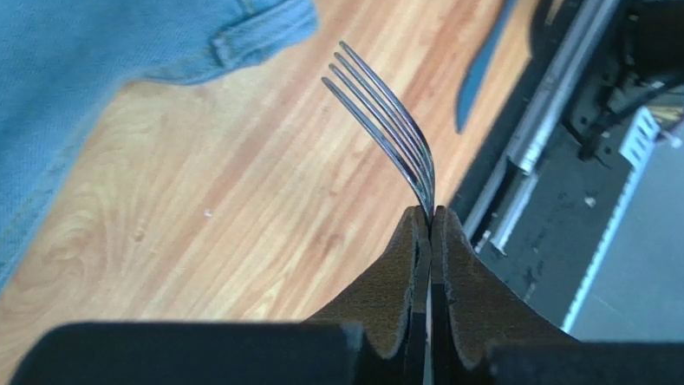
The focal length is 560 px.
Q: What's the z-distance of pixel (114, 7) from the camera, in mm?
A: ~211 mm
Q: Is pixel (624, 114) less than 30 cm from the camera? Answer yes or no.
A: No
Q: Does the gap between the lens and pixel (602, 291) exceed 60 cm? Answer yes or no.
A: No
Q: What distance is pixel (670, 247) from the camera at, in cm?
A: ~49.0 cm
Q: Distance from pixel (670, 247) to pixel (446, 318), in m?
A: ~0.505 m
